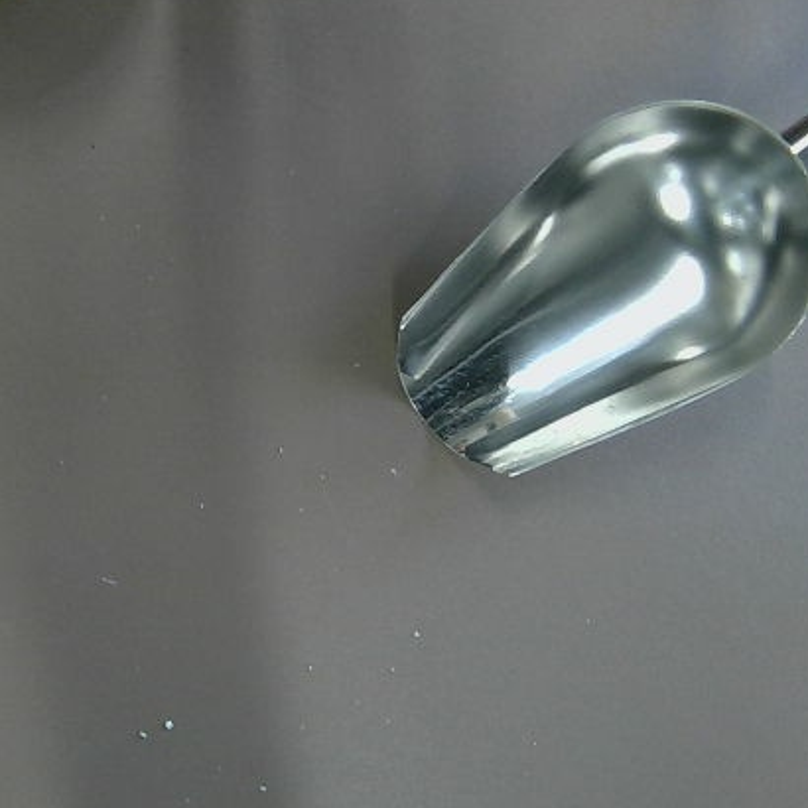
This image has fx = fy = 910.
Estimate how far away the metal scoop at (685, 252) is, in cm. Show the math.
True size ≈ 9.7 cm
Edges: (621, 114), (742, 375)
Size in the image = √((742 − 621)² + (375 − 114)²) = 288 px
Distance = focal length × true size / size in the image = 910 × 9.7 / 288 = 30.6 cm
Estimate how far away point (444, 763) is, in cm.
35.0
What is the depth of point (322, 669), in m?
0.35
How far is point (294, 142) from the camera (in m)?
0.35
